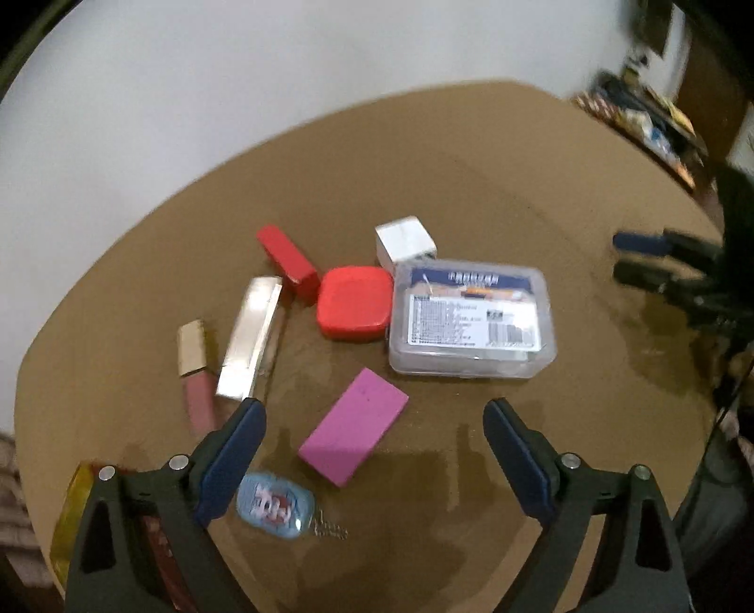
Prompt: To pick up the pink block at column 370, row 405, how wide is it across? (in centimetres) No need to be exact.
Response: 3

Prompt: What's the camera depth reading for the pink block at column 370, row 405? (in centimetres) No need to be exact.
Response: 14

